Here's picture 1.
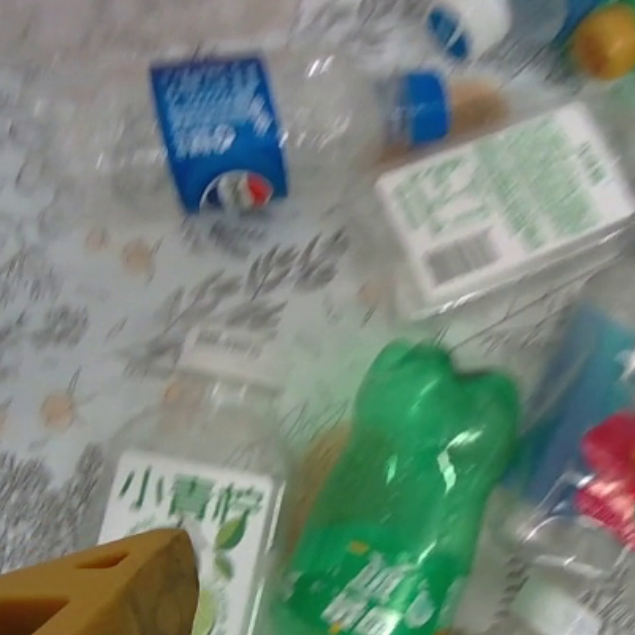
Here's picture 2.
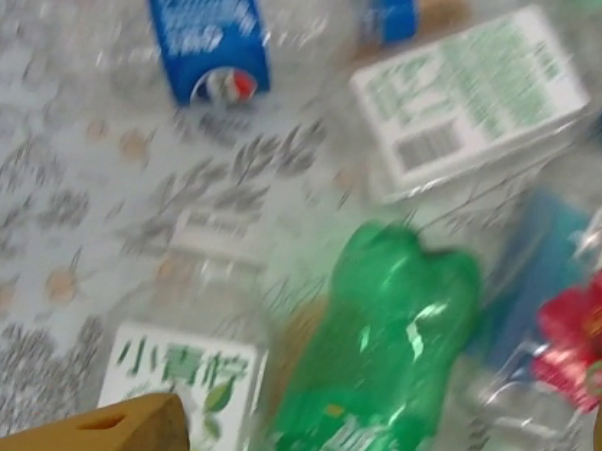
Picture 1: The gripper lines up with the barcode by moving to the right.
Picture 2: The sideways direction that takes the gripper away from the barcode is left.
